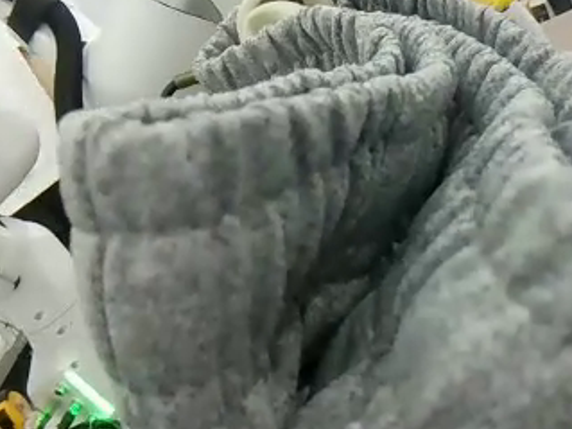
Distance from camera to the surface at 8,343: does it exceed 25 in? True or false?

true

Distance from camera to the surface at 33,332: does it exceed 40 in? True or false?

false

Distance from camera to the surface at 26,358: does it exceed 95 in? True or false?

false

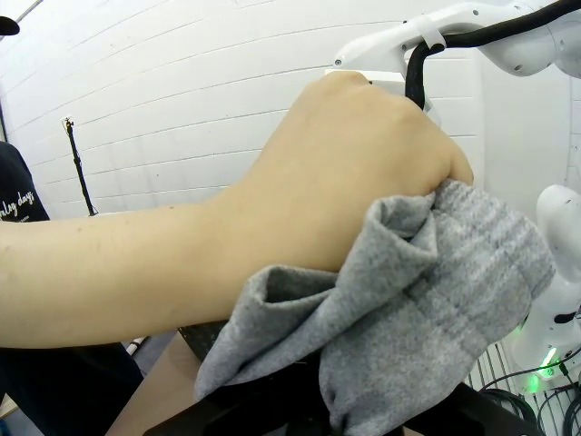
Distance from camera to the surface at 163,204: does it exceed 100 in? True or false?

false

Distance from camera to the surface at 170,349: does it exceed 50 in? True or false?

false

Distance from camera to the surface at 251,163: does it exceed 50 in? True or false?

true

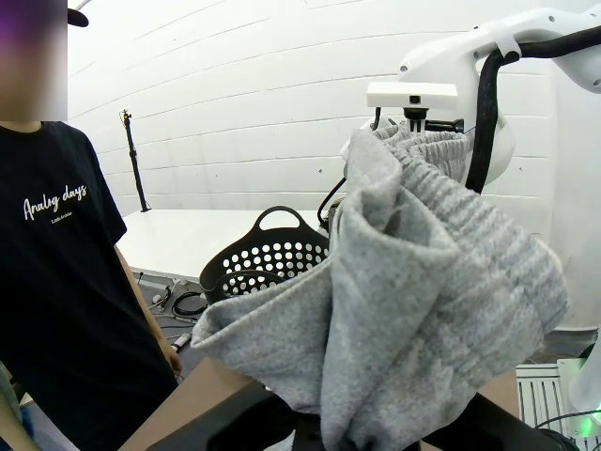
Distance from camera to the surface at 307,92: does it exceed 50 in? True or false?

true

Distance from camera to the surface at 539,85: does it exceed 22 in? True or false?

true

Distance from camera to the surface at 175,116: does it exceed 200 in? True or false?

false

